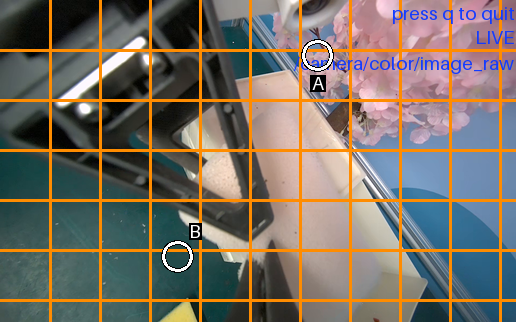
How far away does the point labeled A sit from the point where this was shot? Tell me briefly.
29.9cm, roughly.
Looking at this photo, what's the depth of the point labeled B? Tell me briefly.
The point labeled B sits about 33.0cm away.
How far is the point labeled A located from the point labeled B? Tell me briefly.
The distance is about 41.0cm.
